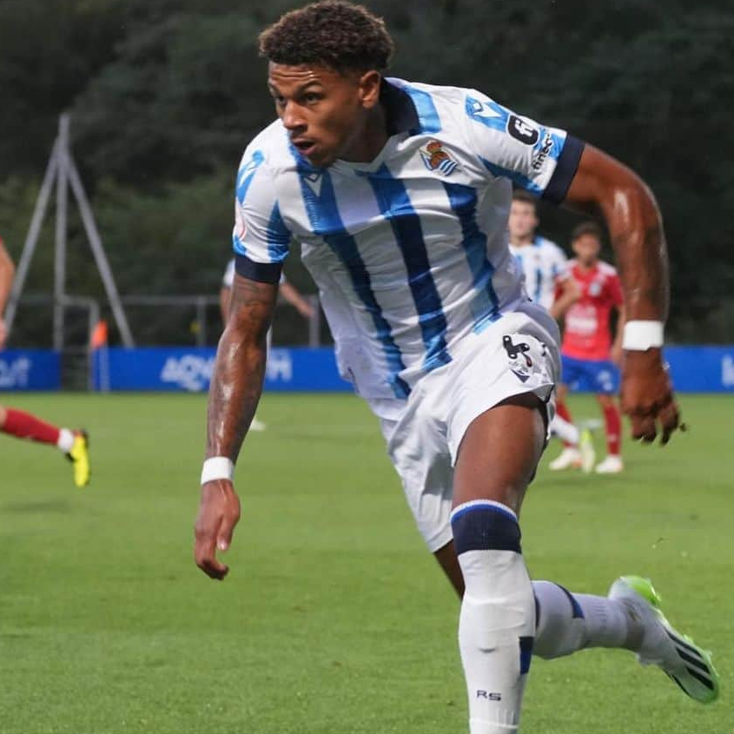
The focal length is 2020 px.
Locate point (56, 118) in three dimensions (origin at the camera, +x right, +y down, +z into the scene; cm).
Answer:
(-997, -796, 6483)

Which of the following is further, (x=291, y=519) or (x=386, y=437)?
(x=291, y=519)

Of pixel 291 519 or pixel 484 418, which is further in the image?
pixel 291 519

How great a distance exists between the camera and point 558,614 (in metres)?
5.08

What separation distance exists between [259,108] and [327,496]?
44.2m

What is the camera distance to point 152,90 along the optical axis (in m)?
60.1

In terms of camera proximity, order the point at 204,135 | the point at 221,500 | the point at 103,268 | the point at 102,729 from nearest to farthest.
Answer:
the point at 221,500 → the point at 102,729 → the point at 103,268 → the point at 204,135

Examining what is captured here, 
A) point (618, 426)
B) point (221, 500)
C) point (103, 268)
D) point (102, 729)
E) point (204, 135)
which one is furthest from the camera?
point (204, 135)

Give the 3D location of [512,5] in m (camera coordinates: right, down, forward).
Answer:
(3.97, -9.89, 55.35)

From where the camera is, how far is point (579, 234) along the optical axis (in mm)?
17771

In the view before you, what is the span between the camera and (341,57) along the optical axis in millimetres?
4903

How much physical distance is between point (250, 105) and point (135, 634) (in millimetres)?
50596

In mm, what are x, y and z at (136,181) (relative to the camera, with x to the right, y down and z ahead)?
(-6896, -5541, 60521)

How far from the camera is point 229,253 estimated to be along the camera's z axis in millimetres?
50047

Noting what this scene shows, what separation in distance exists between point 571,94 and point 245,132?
10216 millimetres

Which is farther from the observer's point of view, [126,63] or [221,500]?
[126,63]

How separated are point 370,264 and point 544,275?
12.3m

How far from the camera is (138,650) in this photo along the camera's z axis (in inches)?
304

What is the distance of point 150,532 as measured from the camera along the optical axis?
39.4ft

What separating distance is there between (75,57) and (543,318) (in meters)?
61.5

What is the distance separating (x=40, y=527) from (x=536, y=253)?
660 cm

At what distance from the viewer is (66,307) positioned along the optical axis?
44.2m

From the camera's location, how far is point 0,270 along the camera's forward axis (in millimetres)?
12976
